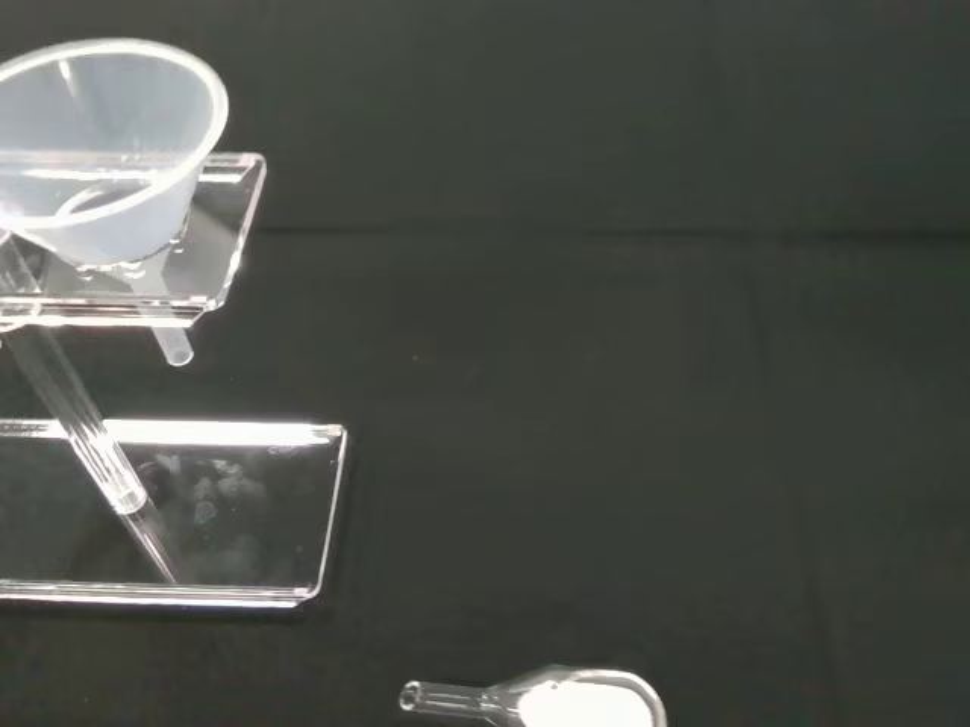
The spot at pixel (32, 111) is 21 cm above the table.
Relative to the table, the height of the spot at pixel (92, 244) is 20 cm.
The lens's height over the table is 39 cm.
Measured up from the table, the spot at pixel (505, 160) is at 0 cm.
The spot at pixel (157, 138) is 21 cm above the table.
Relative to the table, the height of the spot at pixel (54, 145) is 20 cm.
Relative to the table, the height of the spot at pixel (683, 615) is 0 cm.
